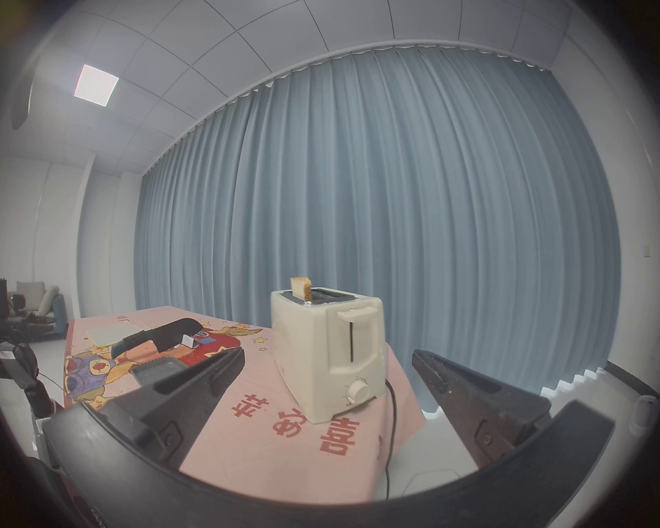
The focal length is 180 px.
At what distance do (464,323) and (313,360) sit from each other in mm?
988

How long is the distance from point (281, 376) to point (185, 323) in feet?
1.11

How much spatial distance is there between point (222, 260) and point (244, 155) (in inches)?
34.78

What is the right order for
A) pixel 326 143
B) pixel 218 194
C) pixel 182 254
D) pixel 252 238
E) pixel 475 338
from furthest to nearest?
1. pixel 182 254
2. pixel 218 194
3. pixel 252 238
4. pixel 326 143
5. pixel 475 338

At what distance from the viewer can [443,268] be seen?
84.4 cm

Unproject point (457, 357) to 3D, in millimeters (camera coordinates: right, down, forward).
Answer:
(720, 531, 803)

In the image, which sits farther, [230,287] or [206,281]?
[206,281]

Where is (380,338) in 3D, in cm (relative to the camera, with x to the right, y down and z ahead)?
(7.3, 10.6, 23.8)

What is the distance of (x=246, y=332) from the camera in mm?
533

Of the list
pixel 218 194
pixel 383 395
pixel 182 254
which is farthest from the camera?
pixel 182 254

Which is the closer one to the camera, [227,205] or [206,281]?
[227,205]

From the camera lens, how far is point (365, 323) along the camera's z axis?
0.23 meters

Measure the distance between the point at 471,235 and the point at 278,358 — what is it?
3.394ft

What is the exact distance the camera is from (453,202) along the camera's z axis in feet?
2.69

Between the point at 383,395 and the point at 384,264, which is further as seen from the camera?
the point at 384,264

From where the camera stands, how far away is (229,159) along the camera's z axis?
1355 millimetres

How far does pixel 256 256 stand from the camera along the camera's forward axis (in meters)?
1.20

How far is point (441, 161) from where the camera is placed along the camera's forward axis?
82.4cm

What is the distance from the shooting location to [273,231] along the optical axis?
1.17 metres

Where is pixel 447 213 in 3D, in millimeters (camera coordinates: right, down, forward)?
(633, -268, 830)

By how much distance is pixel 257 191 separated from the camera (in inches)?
47.19

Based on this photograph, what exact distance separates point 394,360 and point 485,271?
77.2 cm

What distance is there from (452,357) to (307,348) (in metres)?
1.04
